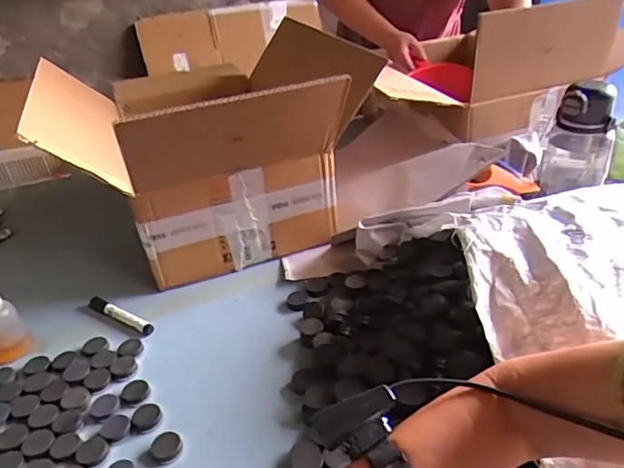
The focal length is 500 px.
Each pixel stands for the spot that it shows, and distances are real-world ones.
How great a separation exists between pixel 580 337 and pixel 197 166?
0.516m

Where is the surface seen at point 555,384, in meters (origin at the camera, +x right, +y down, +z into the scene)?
(0.179, 0.110, 0.370)

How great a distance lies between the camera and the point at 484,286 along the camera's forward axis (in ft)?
1.808

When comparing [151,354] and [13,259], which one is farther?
[13,259]

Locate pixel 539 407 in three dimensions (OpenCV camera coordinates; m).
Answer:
(0.168, 0.128, 0.372)

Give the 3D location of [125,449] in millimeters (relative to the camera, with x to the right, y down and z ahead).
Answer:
(-209, 242, 566)

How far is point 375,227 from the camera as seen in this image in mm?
768

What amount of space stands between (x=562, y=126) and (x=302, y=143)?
1.365 ft

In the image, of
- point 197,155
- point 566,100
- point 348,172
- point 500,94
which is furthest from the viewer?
point 348,172

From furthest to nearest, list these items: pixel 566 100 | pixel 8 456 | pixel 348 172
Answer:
pixel 348 172 > pixel 566 100 > pixel 8 456

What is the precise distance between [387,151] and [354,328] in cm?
60.0

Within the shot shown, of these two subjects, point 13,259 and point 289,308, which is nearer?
point 289,308

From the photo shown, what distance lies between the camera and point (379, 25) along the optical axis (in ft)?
3.879

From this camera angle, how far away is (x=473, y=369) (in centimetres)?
56.0

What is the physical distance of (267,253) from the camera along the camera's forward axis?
2.826 ft

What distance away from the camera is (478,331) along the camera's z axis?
0.570 m

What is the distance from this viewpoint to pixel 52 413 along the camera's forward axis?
2.018 ft

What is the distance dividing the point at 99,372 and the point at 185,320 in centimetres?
13.6

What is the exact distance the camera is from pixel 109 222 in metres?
0.935

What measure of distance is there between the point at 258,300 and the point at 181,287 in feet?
0.422

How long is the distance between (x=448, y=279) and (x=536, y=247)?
0.127m

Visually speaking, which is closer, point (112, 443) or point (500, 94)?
point (112, 443)

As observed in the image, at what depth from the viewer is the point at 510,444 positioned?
40.2cm
